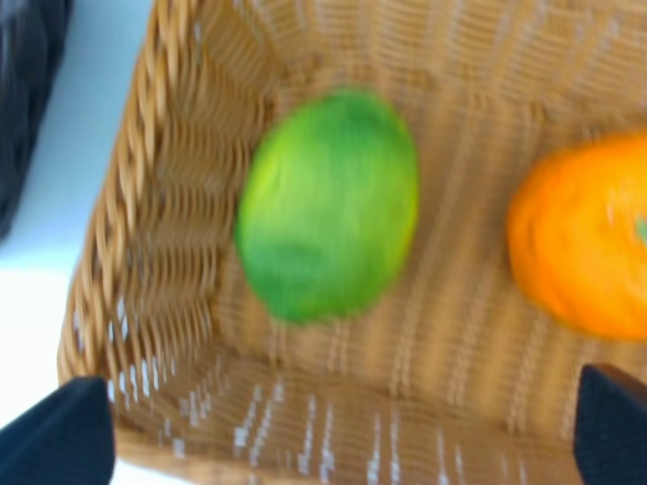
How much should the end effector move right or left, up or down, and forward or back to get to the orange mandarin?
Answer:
It's 0.078 metres right, 0.003 metres up and 0.079 metres forward.
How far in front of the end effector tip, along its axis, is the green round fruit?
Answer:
Still 0.084 metres.
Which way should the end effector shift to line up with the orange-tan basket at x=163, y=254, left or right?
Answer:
left
